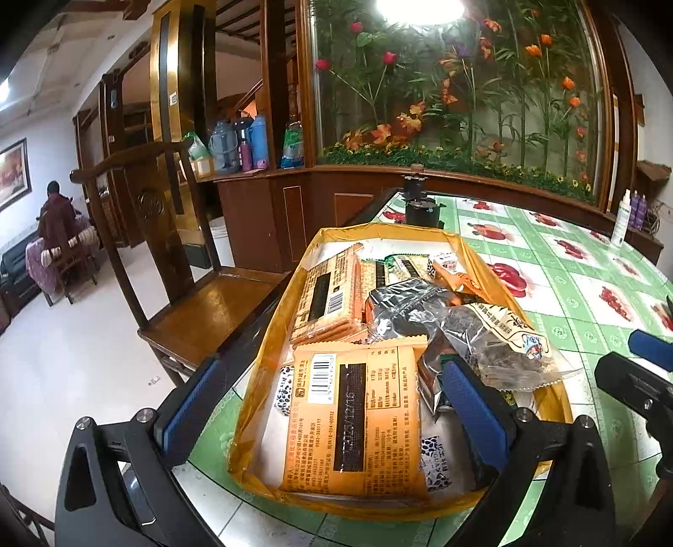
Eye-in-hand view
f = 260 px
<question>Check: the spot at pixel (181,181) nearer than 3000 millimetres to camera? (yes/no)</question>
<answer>yes</answer>
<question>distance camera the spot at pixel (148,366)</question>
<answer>1079 millimetres</answer>
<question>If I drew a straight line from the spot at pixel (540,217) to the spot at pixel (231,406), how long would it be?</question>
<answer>788 millimetres</answer>
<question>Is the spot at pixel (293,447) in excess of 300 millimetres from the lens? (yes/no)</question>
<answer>no</answer>
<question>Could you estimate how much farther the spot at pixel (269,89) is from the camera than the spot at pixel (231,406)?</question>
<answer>1041 millimetres</answer>
